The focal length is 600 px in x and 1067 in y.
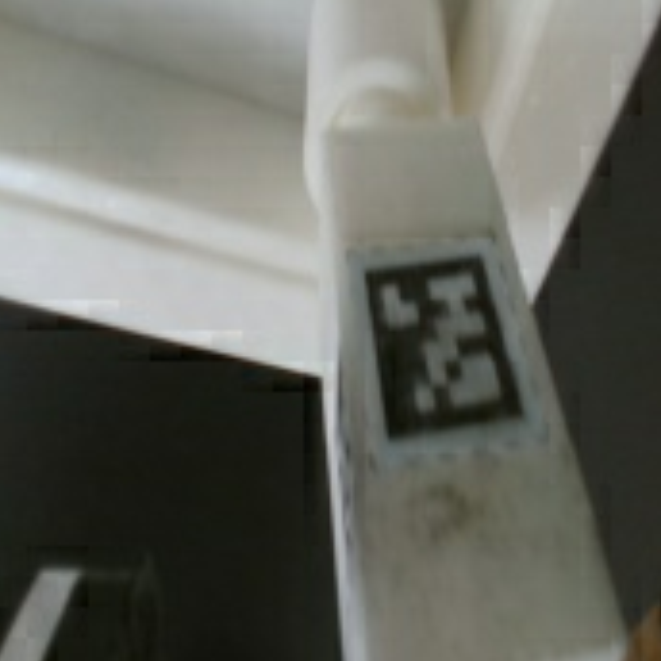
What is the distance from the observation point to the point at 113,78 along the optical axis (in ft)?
0.51

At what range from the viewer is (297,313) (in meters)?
0.16

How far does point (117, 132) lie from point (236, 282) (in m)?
0.03

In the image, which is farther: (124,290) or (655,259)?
(655,259)

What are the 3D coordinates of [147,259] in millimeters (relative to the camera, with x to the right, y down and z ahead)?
(-44, -10, 152)

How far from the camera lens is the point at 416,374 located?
0.297ft

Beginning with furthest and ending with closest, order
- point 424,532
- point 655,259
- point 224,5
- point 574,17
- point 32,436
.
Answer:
1. point 32,436
2. point 655,259
3. point 224,5
4. point 574,17
5. point 424,532

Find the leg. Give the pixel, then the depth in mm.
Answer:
[436, 351], 92 mm

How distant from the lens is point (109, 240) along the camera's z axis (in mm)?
149

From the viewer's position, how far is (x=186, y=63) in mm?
157

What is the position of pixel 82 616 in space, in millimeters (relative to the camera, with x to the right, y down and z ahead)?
(-30, 20, 78)

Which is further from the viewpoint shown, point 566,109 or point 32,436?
point 32,436

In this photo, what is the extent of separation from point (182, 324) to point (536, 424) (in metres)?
0.10

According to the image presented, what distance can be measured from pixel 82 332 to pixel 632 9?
0.578 ft

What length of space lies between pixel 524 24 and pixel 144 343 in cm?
14.6

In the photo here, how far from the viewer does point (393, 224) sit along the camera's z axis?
0.10 meters

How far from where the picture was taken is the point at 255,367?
0.22m

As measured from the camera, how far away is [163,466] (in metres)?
0.25

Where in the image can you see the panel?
(90, 178)
